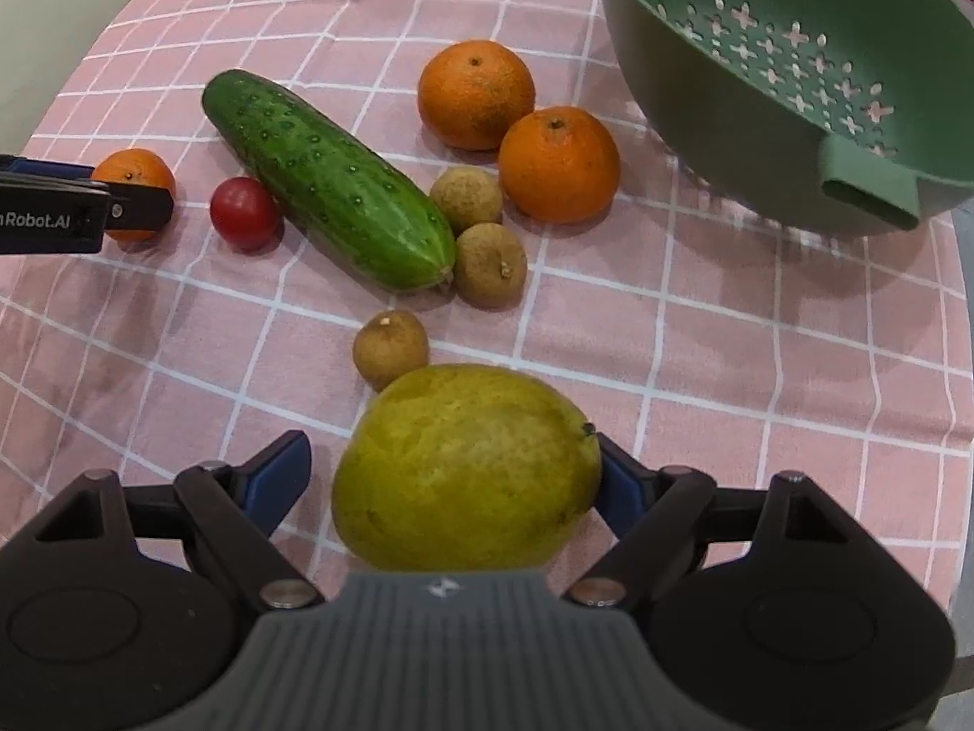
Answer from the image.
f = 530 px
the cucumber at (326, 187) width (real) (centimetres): 3.9
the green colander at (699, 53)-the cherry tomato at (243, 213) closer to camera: green colander
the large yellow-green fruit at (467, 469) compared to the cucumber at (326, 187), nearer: large yellow-green fruit
